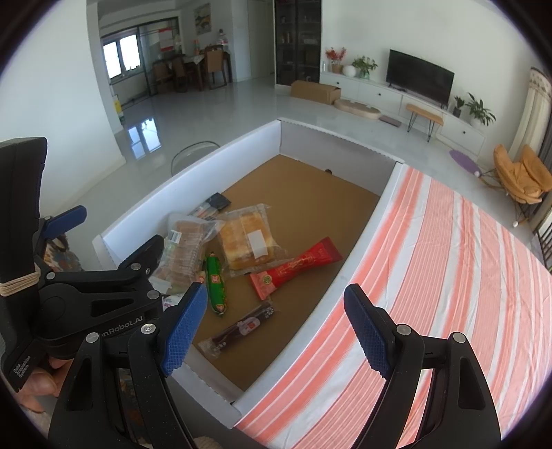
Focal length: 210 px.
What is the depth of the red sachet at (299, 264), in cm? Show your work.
Real size ≈ 13.7 cm
Endpoints: (255, 288), (334, 246)
Apparent size = √((334 - 255)² + (288 - 246)²) = 89 px
Distance = focal length × real size / apparent size = 210 × 13.7 / 89 = 32.3 cm
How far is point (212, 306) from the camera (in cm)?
28.5
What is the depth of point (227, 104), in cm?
249.3
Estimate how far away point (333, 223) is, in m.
0.39
